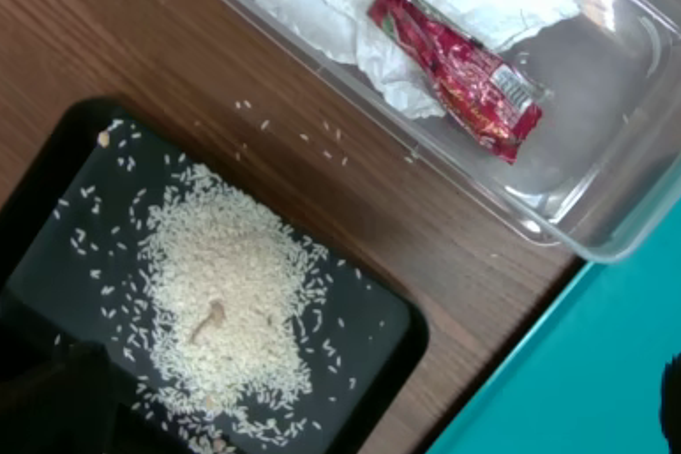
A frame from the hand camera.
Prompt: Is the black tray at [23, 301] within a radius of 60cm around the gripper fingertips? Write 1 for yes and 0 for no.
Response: 1

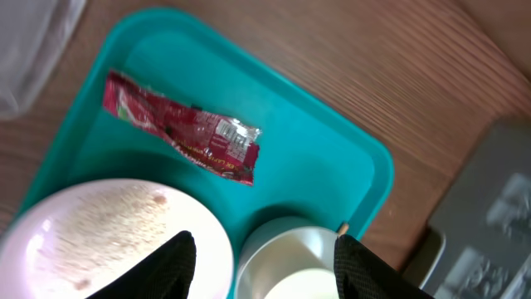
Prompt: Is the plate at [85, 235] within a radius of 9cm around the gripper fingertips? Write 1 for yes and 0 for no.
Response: 0

